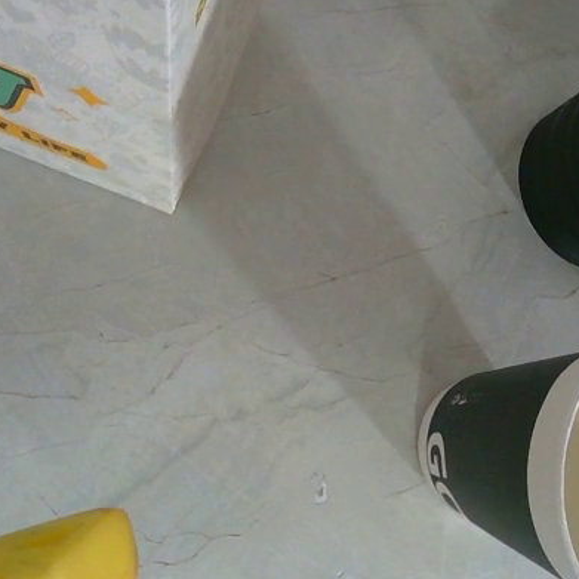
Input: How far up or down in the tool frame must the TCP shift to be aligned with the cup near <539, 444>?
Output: 3.3 centimeters down.
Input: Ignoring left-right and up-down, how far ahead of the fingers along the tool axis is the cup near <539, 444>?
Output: 6.6 centimeters.
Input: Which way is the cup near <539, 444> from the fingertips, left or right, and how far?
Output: 5.1 centimeters right.
